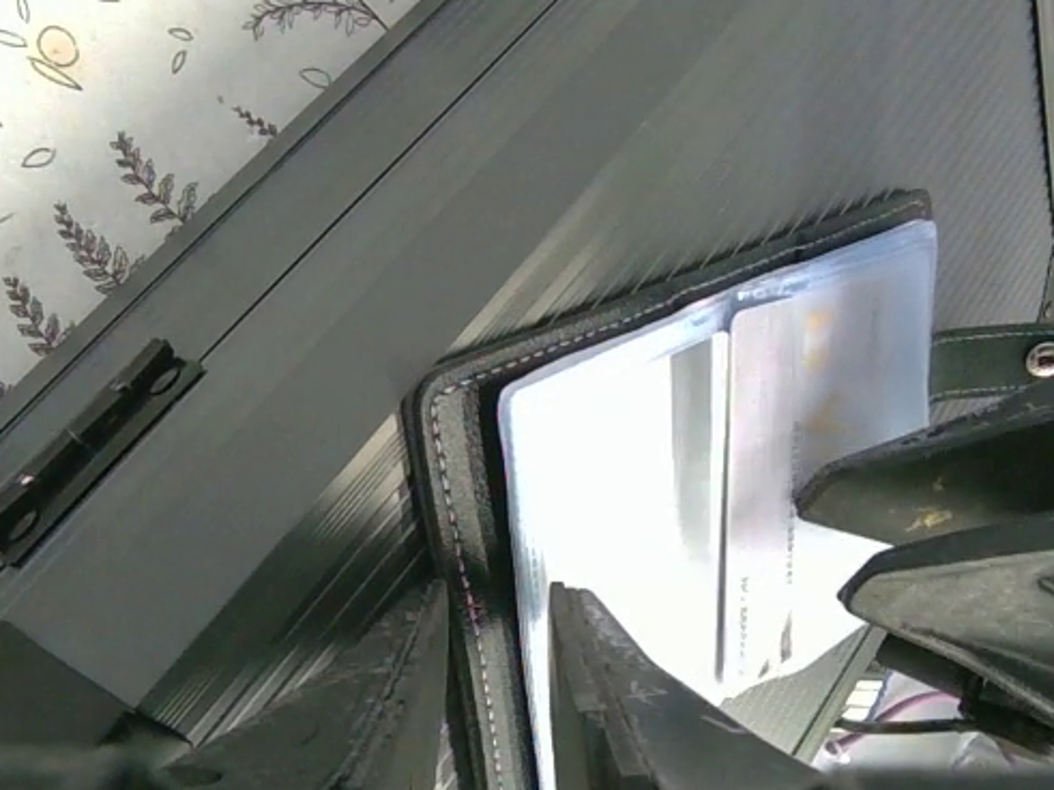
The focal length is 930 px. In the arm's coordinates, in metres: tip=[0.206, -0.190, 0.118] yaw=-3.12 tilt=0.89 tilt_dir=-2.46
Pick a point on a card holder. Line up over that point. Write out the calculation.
Card holder: pixel (454, 443)
Where the gripper would land: (496, 605)
Error right in the image ≈ -0.006 m
Error up in the image ≈ 0.028 m
Image right, in the arm's axes = (cos(yaw), sin(yaw)) = (cos(-3.12), sin(-3.12)) = (-1.000, -0.022)
Image up, in the arm's axes = (-sin(yaw), cos(yaw)) = (0.022, -1.000)
Move = error right × image right + error up × image up = -0.006 × (-1.000, -0.022) + 0.028 × (0.022, -1.000) = (0.007, -0.028) m
New position = tip + move = (0.206, -0.190) + (0.007, -0.028) = (0.213, -0.218) m
Distance to move = √(0.007² + (-0.028)²) = 0.029 m
Lined up before the move (within 0.02 m)? 0.029 ≥ 0.02, so no
